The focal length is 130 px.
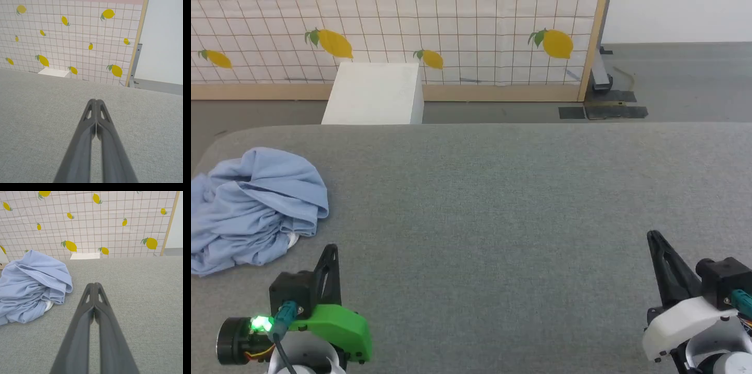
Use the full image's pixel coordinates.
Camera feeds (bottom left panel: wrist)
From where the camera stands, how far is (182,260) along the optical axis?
39.9 cm

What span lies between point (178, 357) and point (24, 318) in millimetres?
267

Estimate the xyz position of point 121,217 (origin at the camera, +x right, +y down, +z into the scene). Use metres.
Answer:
(0.195, -0.419, 0.785)

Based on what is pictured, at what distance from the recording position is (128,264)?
39.5 cm

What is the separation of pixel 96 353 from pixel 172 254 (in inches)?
48.25

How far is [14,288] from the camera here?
8.82 inches

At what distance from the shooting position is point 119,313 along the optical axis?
249 millimetres

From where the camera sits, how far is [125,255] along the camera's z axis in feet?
3.139

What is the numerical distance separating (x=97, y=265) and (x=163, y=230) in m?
0.692

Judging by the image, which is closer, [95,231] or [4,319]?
[4,319]

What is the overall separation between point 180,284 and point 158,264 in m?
0.100

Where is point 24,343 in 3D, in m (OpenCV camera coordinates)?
(-0.121, 0.110, 0.222)

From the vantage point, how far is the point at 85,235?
877 mm

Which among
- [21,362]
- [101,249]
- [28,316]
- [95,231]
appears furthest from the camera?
[101,249]

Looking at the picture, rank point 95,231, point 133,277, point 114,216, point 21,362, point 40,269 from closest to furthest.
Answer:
point 21,362, point 40,269, point 133,277, point 114,216, point 95,231

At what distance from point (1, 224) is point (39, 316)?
3.099 ft

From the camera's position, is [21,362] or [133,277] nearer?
[21,362]

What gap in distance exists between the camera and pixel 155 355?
0.625ft

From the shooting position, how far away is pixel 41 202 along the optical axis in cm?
75.2

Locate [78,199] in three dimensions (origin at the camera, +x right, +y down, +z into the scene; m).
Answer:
(-0.083, -0.508, 0.731)

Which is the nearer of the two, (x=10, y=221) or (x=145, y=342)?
(x=145, y=342)

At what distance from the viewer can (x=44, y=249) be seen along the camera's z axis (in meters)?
0.970

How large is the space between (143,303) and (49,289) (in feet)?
0.658
